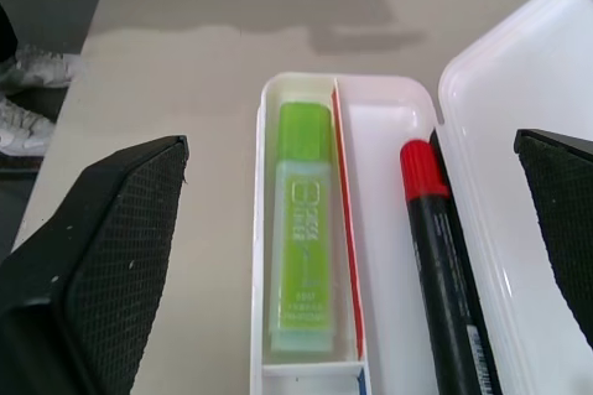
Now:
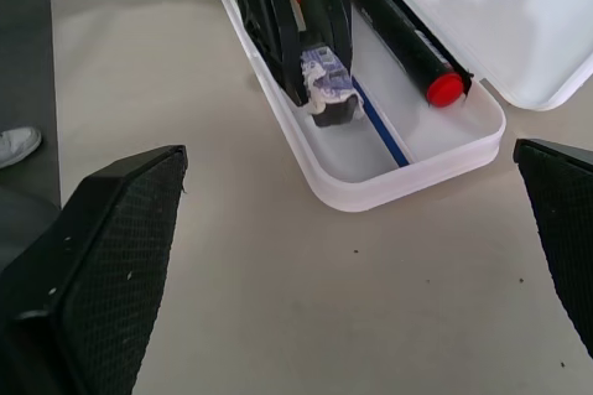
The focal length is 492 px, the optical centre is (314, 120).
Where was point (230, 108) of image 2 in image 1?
[208, 322]
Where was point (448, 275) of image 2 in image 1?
out of view
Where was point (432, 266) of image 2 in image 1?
out of view
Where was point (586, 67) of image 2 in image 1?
out of view
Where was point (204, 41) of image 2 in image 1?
[219, 195]
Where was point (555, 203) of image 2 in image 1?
on the gripper
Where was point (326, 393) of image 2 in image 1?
out of view
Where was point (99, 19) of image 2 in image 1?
[118, 110]
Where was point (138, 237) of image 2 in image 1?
on the gripper
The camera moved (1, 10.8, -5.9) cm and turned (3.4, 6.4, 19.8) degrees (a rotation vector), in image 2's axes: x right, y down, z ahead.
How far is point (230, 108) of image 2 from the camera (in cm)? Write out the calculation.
Match in image 1: (208, 322)
Lens distortion: small
Corrected for the turn = (208, 322) rotated by (-3.4, -6.4, -19.8) degrees = (231, 397)
Shift in y = 397 - 108 = 289 px
Pixels from centre = 397 - 120 = 277 px
Depth = (focal length · move down - pixels from centre · move ahead) / shift = (492 · 10.8 - 277 · (-5.9)) / 289 = (5313.6 - (-1634.3)) / 289 = 6947.9 / 289 = 24.0 cm
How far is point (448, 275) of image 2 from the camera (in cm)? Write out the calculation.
Match in image 1: out of view, so can't triangulate
Depth ≈ 17.8 cm
